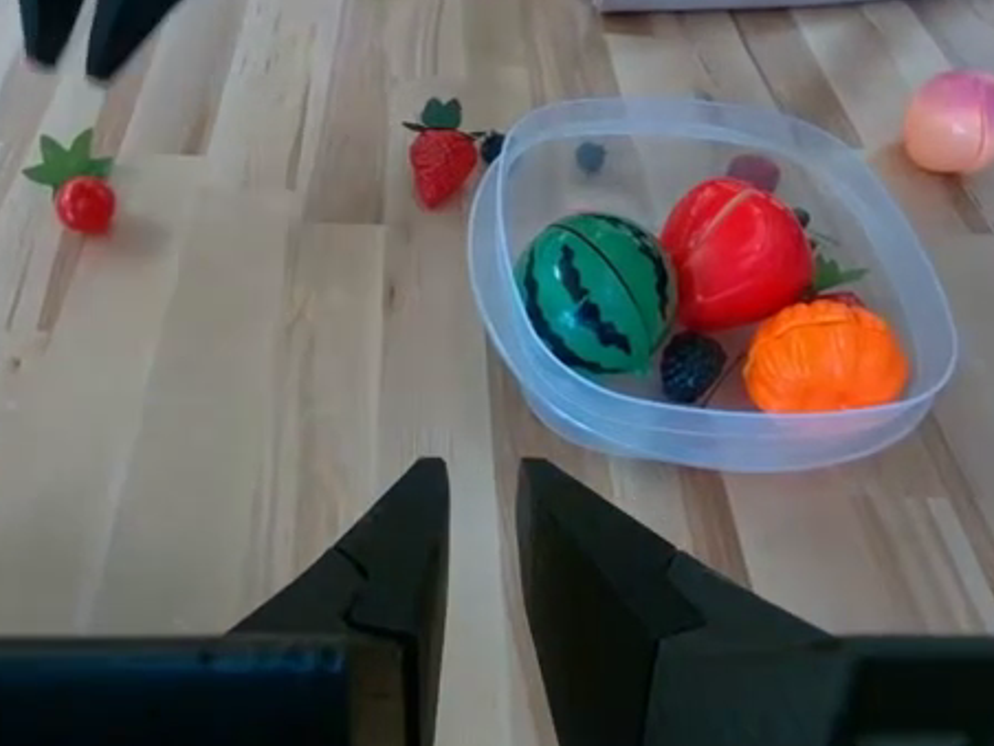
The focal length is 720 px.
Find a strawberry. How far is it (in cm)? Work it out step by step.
Pixel: (440, 148)
Edges: (432, 99), (452, 196)
Apparent size = √((452 - 432)² + (196 - 99)²) = 99 px
Actual size ≈ 4.6 cm
Distance = focal length × actual size / apparent size = 720 × 4.6 / 99 = 33.5 cm
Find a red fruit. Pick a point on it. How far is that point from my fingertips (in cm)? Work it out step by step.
Where the fingertips would meet: at (496, 496), depth ≈ 11.0 cm
Red fruit: at (84, 201), depth ≈ 30.9 cm
Ahead = object depth - fingertip depth = 30.9 - 11.0 = 19.9 cm
Right of the fingertips ≈ -16.1 cm
Down from the fingertips ≈ -9.3 cm
Straight-line distance = √(ahead² + right² + down²) = √(19.9² + (-16.1)² + (-9.3)²) = 27.2 cm
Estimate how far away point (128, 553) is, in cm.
24.1
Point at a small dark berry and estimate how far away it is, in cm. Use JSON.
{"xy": [696, 357], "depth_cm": 26.6}
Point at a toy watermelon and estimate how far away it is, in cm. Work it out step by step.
Pixel: (592, 269)
Edges: (595, 214), (595, 373)
Apparent size = 373 - 214 = 159 px
Actual size ≈ 5.6 cm
Distance = focal length × actual size / apparent size = 720 × 5.6 / 159 = 25.4 cm
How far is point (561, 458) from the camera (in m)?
0.270
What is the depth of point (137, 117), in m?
0.367
